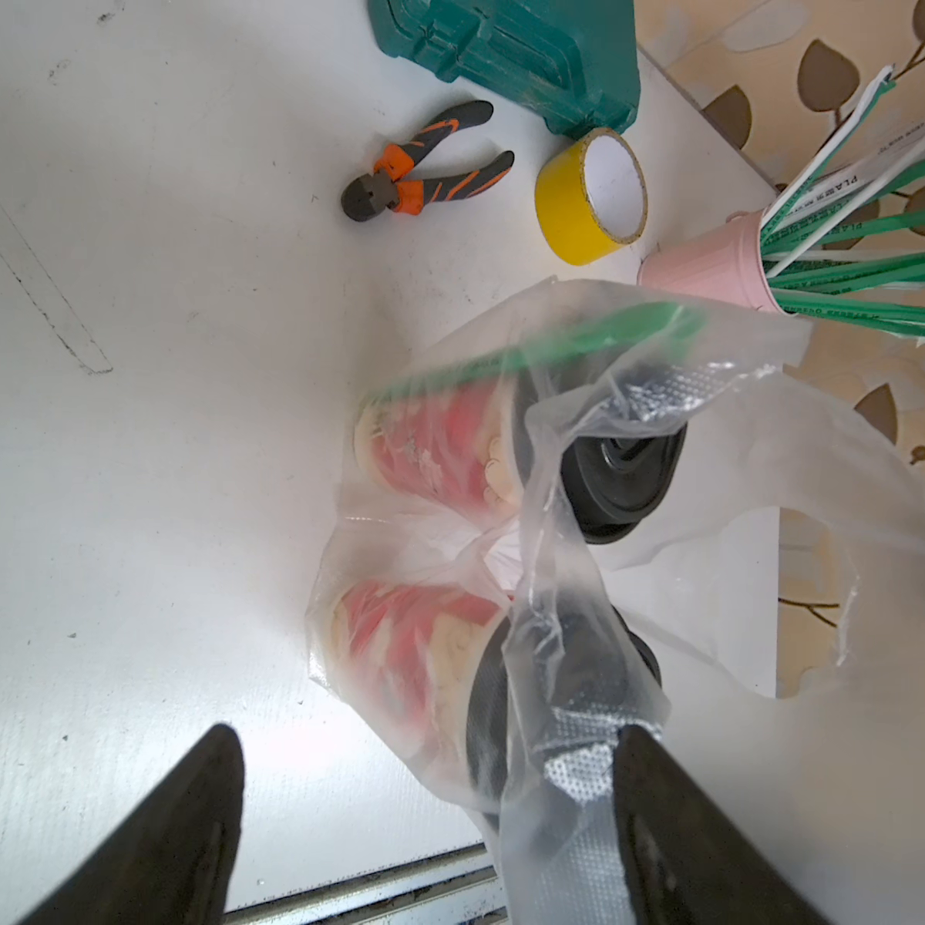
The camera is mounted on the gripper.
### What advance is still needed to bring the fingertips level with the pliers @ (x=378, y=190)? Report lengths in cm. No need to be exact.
31 cm

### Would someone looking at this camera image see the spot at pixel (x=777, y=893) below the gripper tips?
yes

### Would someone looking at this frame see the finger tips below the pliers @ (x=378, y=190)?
yes

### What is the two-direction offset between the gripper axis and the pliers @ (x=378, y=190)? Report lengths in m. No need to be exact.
0.03 m to the left, 0.08 m up

